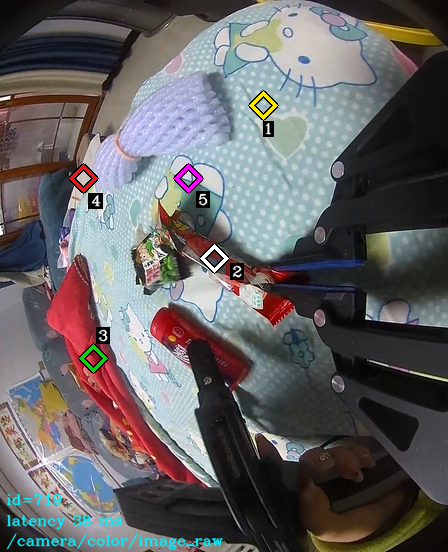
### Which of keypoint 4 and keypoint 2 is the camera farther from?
Comparing keypoint 2 and keypoint 4, the more distant object is keypoint 4.

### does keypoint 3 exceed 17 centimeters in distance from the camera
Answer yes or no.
Yes.

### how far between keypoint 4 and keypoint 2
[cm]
Keypoint 4 and keypoint 2 are 80.4 centimeters apart.

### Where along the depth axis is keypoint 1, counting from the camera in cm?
Relative to the camera, keypoint 1 sits at a depth of 9.4 centimeters.

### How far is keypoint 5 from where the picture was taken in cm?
Keypoint 5 is at a depth of 14.4 centimeters.

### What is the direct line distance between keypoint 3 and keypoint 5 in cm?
A string stretched from keypoint 3 to keypoint 5 would measure 42.7 centimeters.

